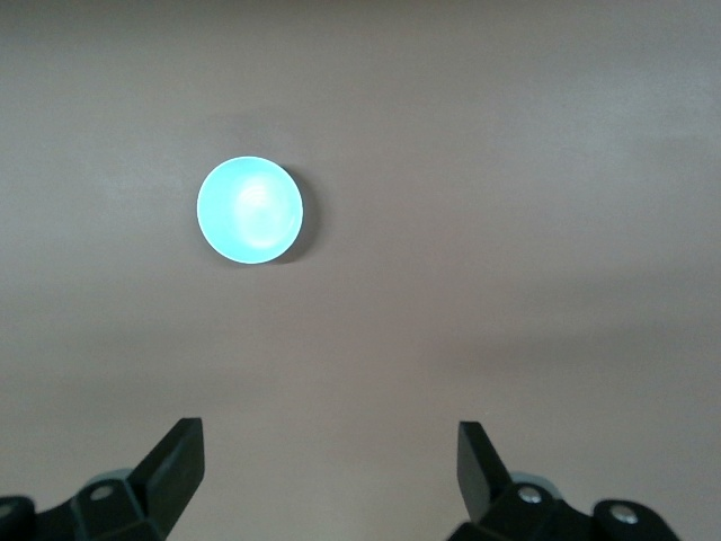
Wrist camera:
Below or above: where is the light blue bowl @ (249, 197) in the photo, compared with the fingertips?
The light blue bowl @ (249, 197) appears above the fingertips in the photo.
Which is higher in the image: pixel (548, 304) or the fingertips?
Pixel (548, 304) is higher in the image.
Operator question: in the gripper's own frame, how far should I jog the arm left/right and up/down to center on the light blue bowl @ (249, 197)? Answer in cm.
Go 12.2 centimeters left and 10.6 centimeters up.
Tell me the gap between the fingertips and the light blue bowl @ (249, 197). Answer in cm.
My estimate: 40.7 centimeters.
